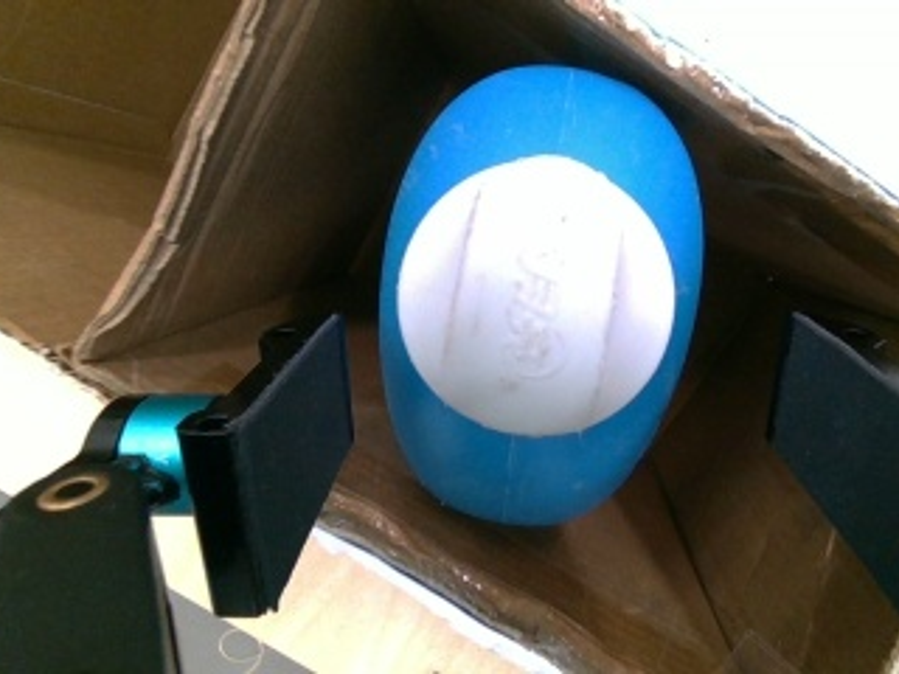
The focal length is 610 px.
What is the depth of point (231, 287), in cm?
14.4
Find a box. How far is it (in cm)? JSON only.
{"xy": [203, 226], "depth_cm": 11.0}
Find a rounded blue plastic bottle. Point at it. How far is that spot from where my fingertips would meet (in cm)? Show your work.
Where the fingertips would meet: at (560, 377), depth ≈ 11.4 cm
Rounded blue plastic bottle: at (540, 282), depth ≈ 9.1 cm
Forward = object depth - fingertip depth = 9.1 - 11.4 = -2.3 cm
Right of the fingertips ≈ -0.5 cm
Down from the fingertips ≈ -1.6 cm
Total distance = sqrt(forward^2 + right^2 + down^2) = sqrt((-2.3)^2 + (-0.5)^2 + (-1.6)^2) = 2.8 cm
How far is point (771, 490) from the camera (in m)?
0.174
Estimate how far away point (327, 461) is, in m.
0.091
